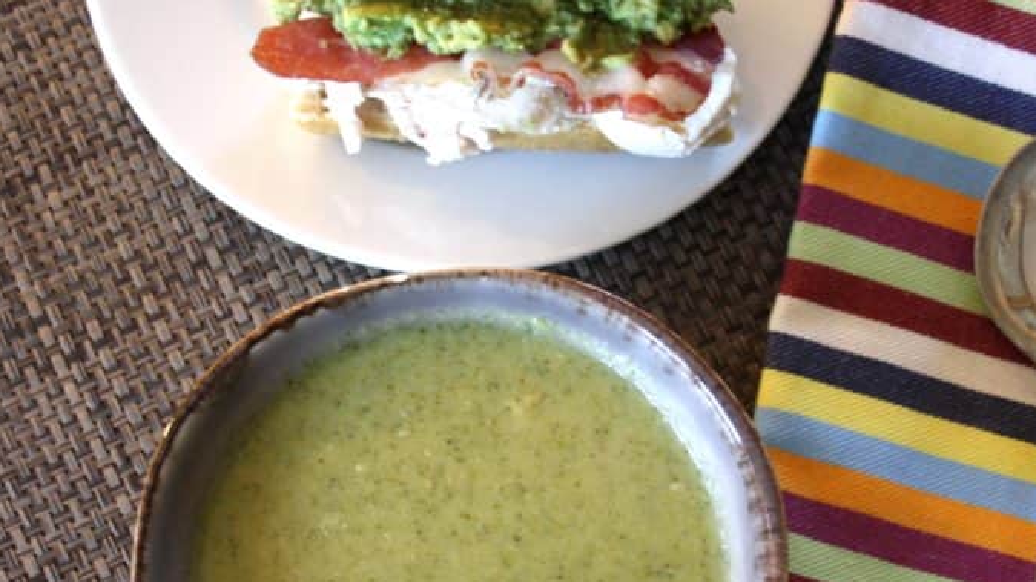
<question>I want to know how far pixel (358, 100) is from the cloth napkin @ (972, 475).
1) 17.4 cm
2) 7.5 cm
3) 11.4 cm
4) 26.6 cm</question>
<answer>1</answer>
<question>Say the depth of the cloth napkin @ (972, 475).
1) 52.4 cm
2) 96.0 cm</question>
<answer>1</answer>
<question>In this picture, how far from the camera is the mashed avocado @ (527, 19)?
1) 52.7 cm
2) 205.0 cm
3) 82.9 cm
4) 130.3 cm</question>
<answer>1</answer>
<question>Checking: how far is pixel (1035, 108) from the mashed avocado @ (527, 19)?
1) 3.0 cm
2) 12.7 cm
3) 4.8 cm
4) 7.9 cm</question>
<answer>2</answer>
<question>Please tell me the depth of pixel (748, 83) as seen from the camera.
1) 53.9 cm
2) 82.9 cm</question>
<answer>1</answer>
<question>Does the gap between the lens and pixel (358, 100) exceed 100 cm?
1) No
2) Yes</question>
<answer>1</answer>
<question>What depth would a depth sensor at the camera report for pixel (857, 413)?
1) 52.2 cm
2) 201.2 cm
3) 102.5 cm</question>
<answer>1</answer>
